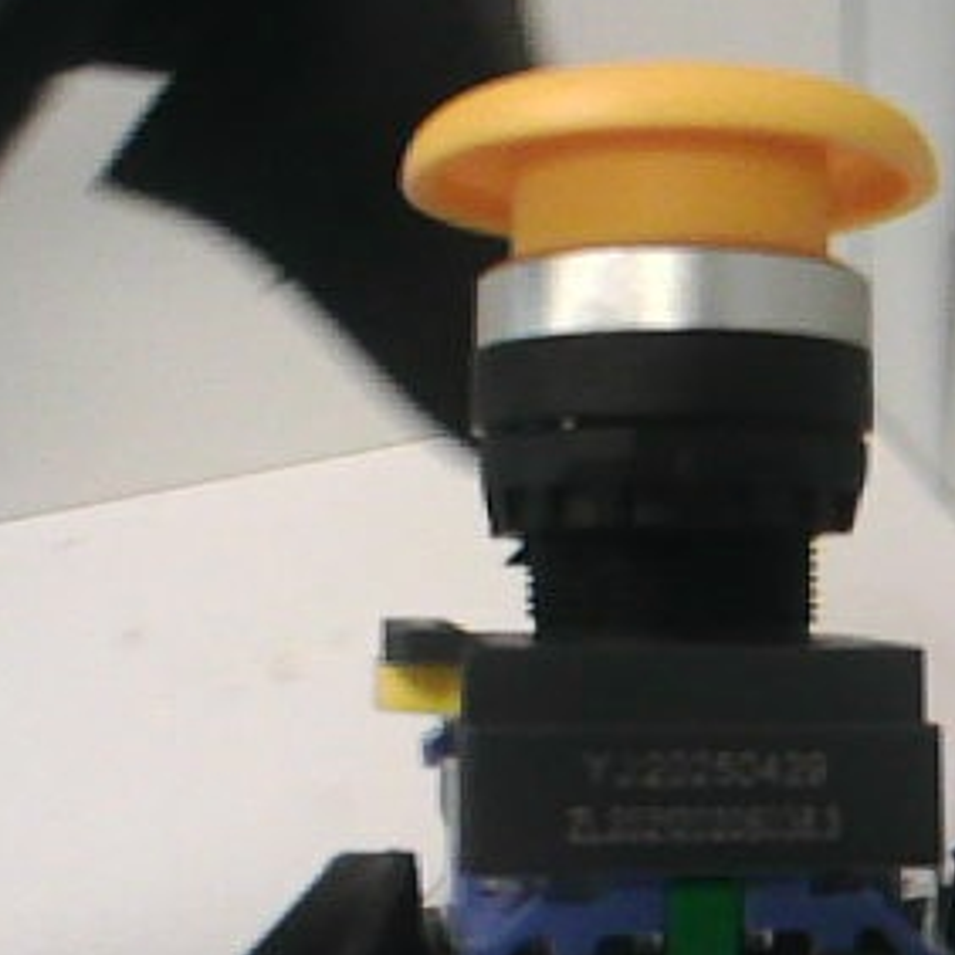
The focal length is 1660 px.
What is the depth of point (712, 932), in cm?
10.1
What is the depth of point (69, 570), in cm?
80.6
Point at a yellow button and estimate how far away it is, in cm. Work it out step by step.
Location: (695, 154)
Opposite edges: (407, 161), (932, 155)
Apparent size = √((932 - 407)² + (161 - 155)²) = 525 px
Physical size ≈ 3.7 cm
Distance = focal length × physical size / apparent size = 1660 × 3.7 / 525 = 11.7 cm
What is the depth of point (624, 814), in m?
0.103
